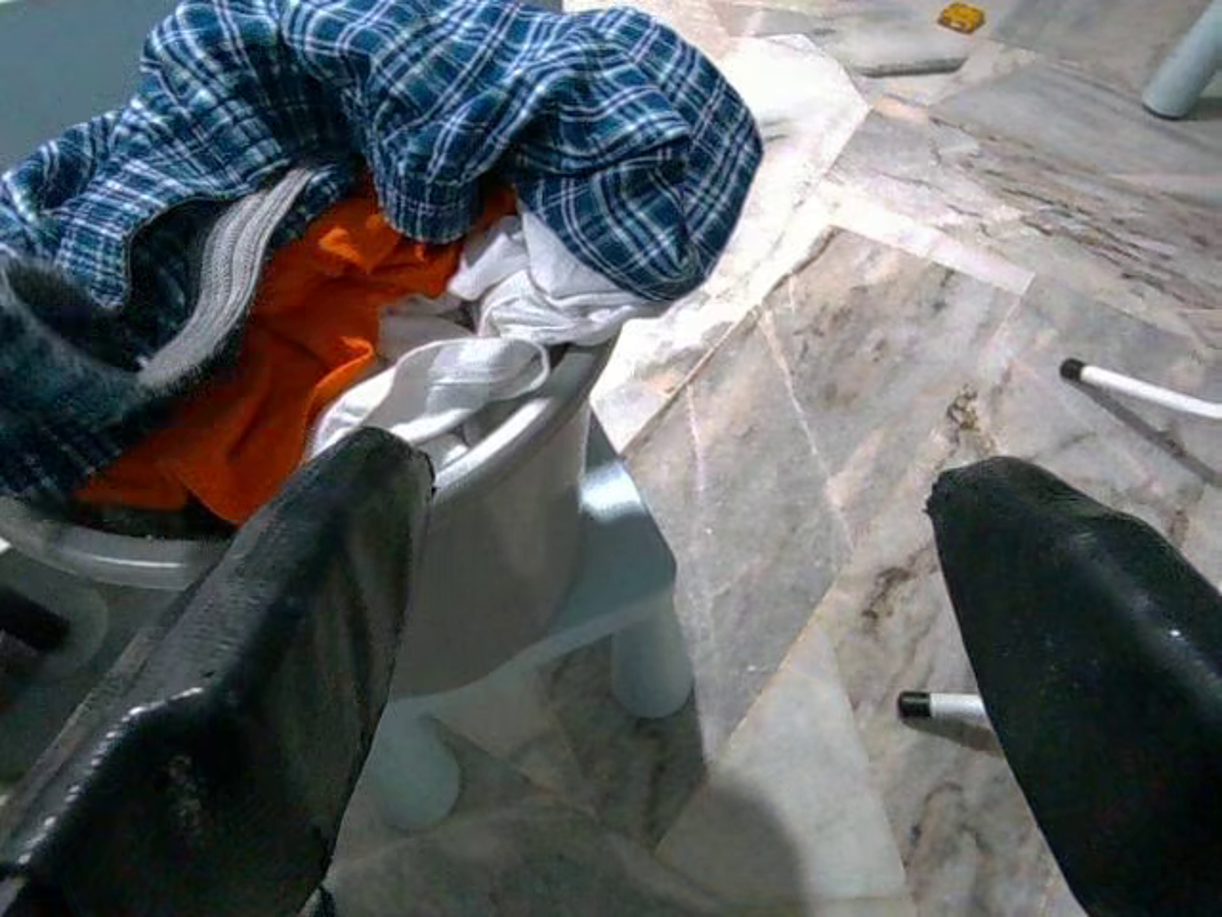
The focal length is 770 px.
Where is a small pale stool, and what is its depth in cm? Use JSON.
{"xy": [621, 597], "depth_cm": 62.4}
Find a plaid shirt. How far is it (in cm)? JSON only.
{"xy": [617, 134], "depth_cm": 28.9}
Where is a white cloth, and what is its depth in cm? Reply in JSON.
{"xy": [531, 297], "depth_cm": 33.1}
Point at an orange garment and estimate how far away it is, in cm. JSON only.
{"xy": [231, 444], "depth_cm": 29.2}
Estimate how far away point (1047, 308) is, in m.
1.13
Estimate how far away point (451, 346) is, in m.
0.33
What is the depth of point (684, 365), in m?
1.09
